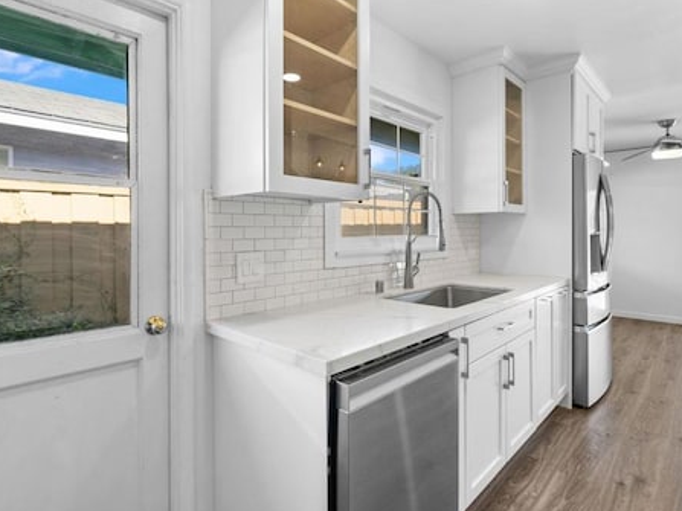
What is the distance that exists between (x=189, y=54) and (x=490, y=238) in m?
2.76

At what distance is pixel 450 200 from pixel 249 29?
2.11 metres

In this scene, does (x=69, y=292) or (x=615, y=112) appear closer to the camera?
(x=69, y=292)

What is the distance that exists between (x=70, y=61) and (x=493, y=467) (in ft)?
7.95

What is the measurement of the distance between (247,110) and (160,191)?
44 cm

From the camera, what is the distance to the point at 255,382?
1.44 m

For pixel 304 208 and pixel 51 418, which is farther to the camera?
pixel 304 208

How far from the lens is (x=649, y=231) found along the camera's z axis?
19.9 feet

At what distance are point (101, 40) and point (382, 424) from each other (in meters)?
1.56

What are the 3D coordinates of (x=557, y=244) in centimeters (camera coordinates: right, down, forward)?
(161, -8, 320)

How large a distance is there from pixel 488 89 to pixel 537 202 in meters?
0.94

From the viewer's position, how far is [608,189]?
3.30m

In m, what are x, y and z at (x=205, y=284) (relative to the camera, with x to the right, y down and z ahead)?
(-0.53, 0.11, 1.64)

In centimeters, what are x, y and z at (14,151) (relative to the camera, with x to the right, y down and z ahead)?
(-97, -31, 124)

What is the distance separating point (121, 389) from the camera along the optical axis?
148 cm

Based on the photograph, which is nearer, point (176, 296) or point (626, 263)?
point (176, 296)

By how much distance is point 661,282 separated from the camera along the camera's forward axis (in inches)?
237

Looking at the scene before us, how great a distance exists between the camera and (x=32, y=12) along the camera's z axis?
1265mm

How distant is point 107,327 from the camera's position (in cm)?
146

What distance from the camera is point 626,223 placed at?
20.5 feet

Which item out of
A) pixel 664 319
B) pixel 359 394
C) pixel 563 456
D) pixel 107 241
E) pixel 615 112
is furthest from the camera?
pixel 664 319

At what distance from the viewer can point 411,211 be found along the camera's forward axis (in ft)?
8.86

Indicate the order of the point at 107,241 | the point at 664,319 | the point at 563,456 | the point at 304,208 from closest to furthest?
the point at 107,241
the point at 304,208
the point at 563,456
the point at 664,319
